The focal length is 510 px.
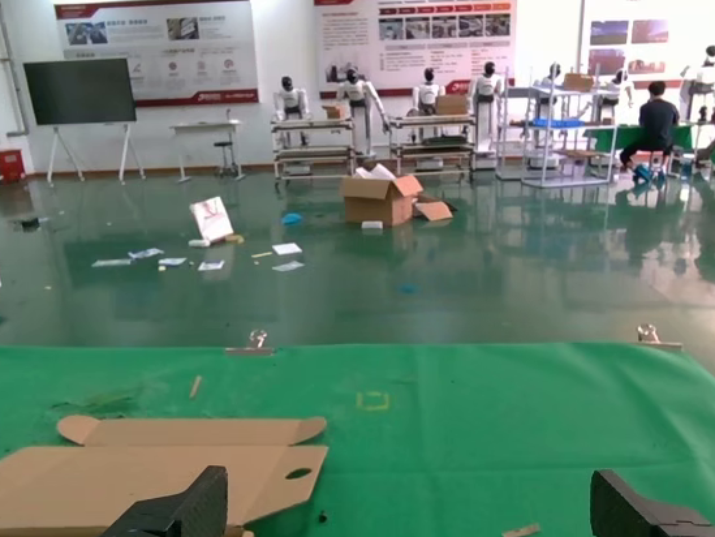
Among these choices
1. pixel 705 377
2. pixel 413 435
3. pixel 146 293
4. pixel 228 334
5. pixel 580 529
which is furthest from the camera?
pixel 146 293

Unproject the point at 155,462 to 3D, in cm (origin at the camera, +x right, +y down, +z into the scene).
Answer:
(-20.6, 19.8, 52.9)

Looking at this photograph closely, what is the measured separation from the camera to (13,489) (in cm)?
46.9

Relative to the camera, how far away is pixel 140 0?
703.5 cm

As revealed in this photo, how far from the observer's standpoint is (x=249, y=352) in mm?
775

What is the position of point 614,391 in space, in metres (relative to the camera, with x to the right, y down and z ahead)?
(0.319, 0.153, 0.620)

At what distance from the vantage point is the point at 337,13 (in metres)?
7.123

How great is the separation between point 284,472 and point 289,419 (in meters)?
0.128

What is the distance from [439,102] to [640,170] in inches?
108.69

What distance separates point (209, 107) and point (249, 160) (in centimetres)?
94.3

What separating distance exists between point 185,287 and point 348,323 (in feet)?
4.059

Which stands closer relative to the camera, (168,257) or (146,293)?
(146,293)

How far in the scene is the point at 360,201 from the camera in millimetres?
4434

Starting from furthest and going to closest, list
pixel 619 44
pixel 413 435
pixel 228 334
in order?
pixel 619 44, pixel 228 334, pixel 413 435

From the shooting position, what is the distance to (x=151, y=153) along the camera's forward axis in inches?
298.80

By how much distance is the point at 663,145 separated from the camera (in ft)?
19.294

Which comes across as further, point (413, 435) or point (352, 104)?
point (352, 104)

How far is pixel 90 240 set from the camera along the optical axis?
14.781 feet

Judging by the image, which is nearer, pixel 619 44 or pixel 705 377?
pixel 705 377

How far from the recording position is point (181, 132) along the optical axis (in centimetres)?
752.5

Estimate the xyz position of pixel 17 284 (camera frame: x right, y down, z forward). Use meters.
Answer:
(-2.303, 0.110, 3.528)

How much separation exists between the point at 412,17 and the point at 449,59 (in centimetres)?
77.4

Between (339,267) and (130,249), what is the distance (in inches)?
70.13
